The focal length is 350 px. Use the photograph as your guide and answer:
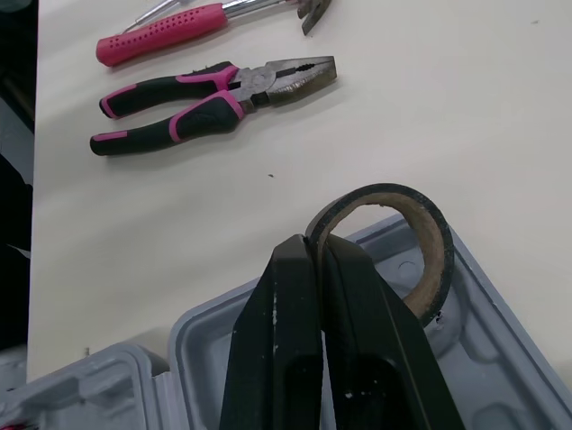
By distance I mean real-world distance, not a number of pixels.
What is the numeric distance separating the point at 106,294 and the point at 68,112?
155 mm

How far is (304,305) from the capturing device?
0.212ft

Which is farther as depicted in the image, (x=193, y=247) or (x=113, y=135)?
(x=113, y=135)

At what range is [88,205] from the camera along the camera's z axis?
0.688ft

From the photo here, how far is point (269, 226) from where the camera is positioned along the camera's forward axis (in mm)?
170

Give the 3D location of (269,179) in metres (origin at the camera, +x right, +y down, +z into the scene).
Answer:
(-0.008, -0.018, 0.181)

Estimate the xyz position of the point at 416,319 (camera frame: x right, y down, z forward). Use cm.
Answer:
(2.5, 2.0, 6.6)

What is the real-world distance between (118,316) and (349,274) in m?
0.14

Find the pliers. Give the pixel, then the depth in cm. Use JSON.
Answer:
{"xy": [214, 93], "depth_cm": 20.9}

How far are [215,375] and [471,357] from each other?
0.10 metres

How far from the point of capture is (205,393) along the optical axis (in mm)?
137

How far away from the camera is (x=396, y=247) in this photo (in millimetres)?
138

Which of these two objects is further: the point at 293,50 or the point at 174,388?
the point at 293,50

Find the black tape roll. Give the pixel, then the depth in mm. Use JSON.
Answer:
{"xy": [436, 234], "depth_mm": 87}

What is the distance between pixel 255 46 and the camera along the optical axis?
8.94 inches

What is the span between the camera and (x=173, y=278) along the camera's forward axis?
17.2 cm

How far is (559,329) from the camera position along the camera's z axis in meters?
0.12

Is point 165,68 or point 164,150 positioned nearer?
point 164,150

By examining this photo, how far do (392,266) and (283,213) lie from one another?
0.191ft
